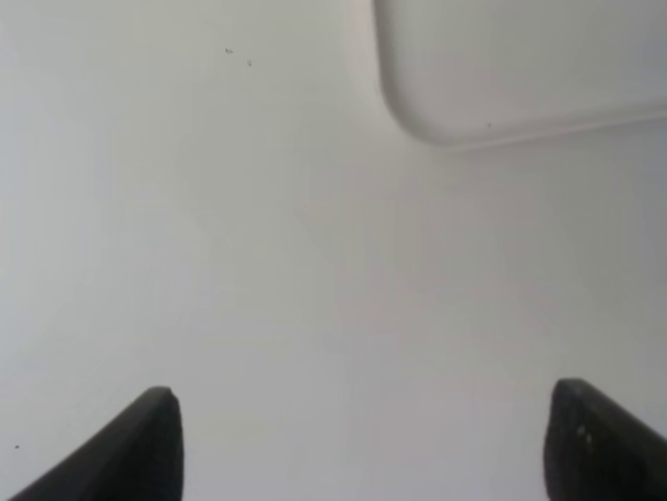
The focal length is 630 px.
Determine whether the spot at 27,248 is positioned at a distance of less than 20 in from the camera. yes
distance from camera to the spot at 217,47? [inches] about 10.0 in
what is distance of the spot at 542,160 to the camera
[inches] about 11.6 in
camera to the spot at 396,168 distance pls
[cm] about 28.1 cm
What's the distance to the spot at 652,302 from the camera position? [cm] about 32.4 cm
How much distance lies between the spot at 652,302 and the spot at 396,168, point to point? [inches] about 6.0 in
